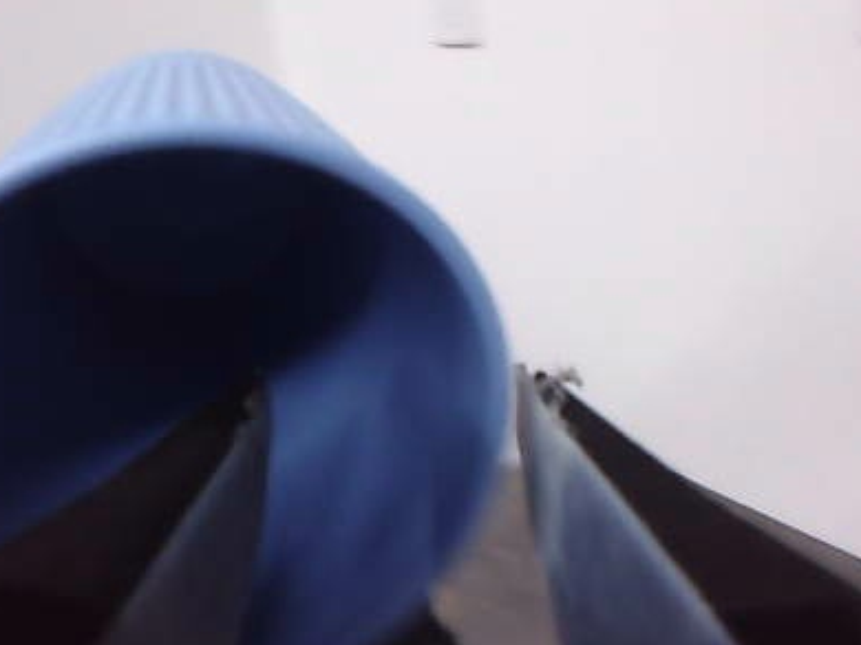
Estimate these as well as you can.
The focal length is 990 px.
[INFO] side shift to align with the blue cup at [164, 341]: left 46 millimeters
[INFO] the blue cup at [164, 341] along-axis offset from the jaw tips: 49 millimeters
